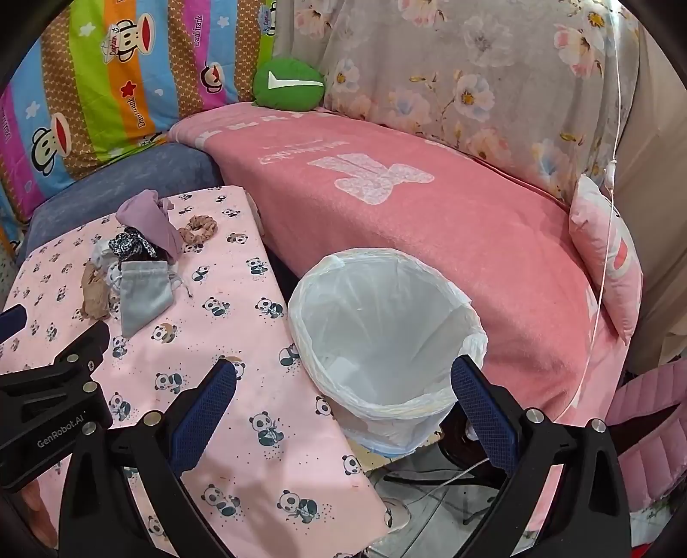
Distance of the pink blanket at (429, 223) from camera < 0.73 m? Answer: yes
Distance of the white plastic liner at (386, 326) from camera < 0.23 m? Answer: no
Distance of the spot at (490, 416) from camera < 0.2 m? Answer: yes
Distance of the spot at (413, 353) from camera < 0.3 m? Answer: no
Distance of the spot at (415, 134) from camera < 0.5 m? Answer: no
